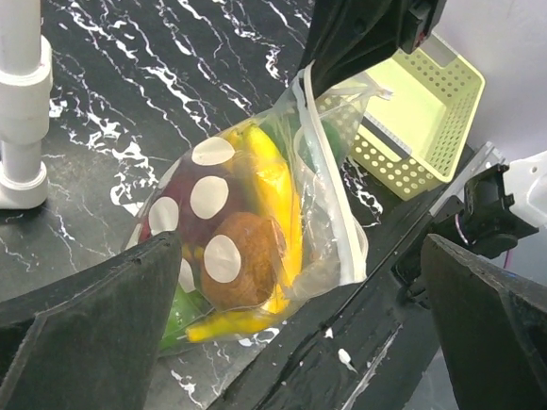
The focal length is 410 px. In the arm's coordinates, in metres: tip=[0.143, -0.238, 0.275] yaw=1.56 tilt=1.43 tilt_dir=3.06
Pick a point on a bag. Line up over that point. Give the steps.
Bag: at (250, 194)
Going straight down, the gripper lands at: (186, 332)
Gap right in the picture: about 0.009 m
Gap up in the picture: about 0.068 m
Picture right, in the arm's axes = (cos(yaw), sin(yaw)) = (cos(1.56), sin(1.56)) = (0.011, 1.000)
Picture up, in the arm's axes = (-sin(yaw), cos(yaw)) = (-1.000, 0.011)
Move = gap right * picture right + gap up * picture up = 0.009 * (0.011, 1.000) + 0.068 * (-1.000, 0.011) = (-0.068, 0.010) m
Target = tip + move = (0.143, -0.238) + (-0.068, 0.010) = (0.075, -0.228) m
Distance to move = sqrt((-0.068)^2 + 0.010^2) = 0.069 m
Lined up before moving (within 0.02 m)? 0.069 >= 0.02, so no
